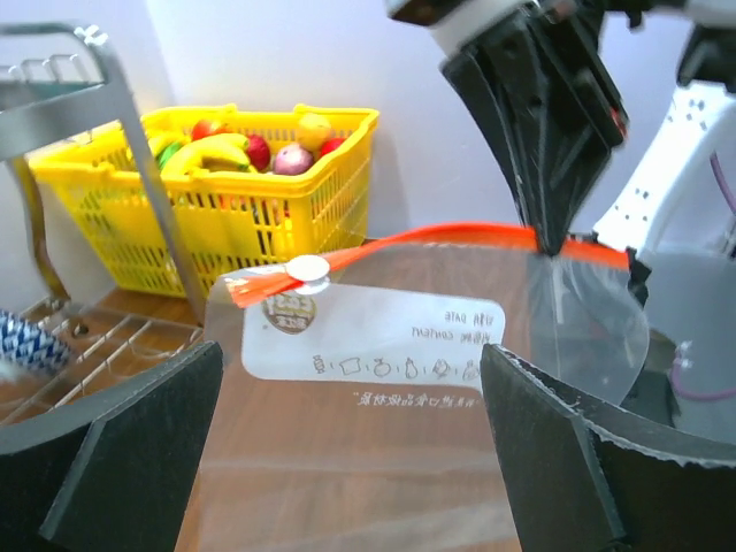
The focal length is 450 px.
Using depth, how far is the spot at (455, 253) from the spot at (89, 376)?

57.9 centimeters

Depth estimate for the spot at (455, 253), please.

22.0 centimeters

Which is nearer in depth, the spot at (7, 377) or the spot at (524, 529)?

the spot at (524, 529)

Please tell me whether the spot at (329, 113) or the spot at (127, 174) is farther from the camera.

the spot at (329, 113)

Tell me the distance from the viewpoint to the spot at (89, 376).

59.2 centimeters

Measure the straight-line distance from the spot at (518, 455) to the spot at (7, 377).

63.3 centimeters

